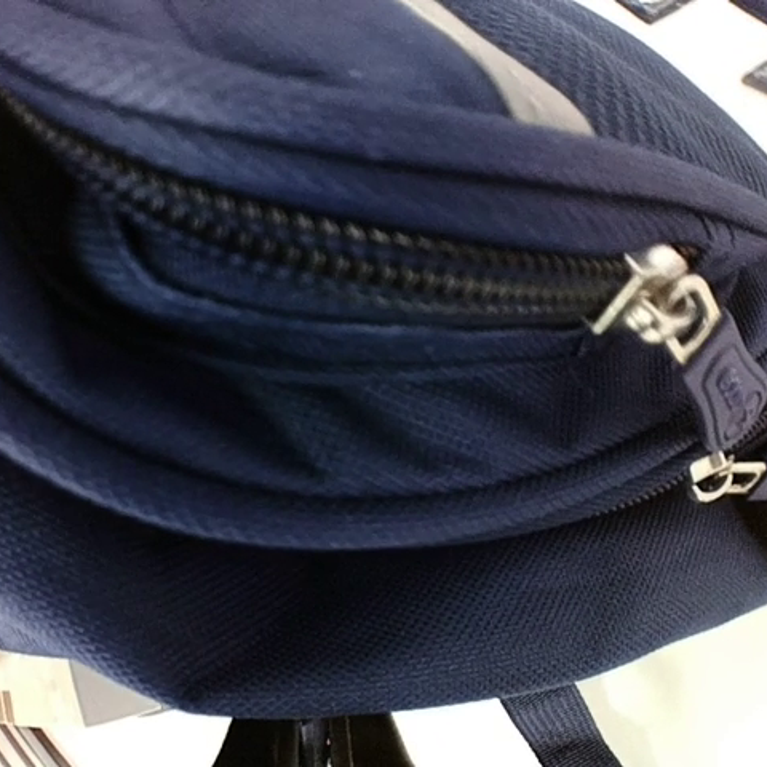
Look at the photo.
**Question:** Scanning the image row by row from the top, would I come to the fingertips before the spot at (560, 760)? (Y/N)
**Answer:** Y.

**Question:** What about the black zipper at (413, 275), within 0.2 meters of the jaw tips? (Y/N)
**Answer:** Y.

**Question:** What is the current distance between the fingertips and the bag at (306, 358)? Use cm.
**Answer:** 6.2 centimeters.

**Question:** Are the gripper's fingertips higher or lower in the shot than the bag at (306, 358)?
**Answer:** Lower.

